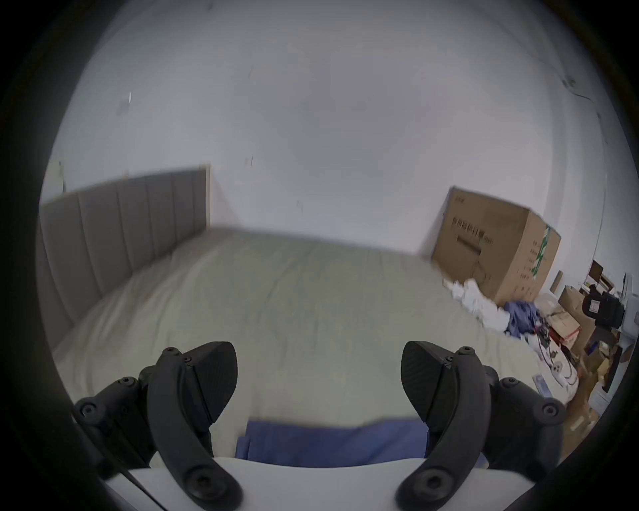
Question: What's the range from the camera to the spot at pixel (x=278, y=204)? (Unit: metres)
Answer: 1.054 m

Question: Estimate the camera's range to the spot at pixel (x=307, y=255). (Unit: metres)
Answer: 0.872 m

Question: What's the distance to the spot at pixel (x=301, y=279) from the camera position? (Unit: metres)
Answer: 0.679 m

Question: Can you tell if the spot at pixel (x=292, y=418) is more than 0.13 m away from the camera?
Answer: yes

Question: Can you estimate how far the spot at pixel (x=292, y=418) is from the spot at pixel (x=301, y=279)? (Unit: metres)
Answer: 0.474 m

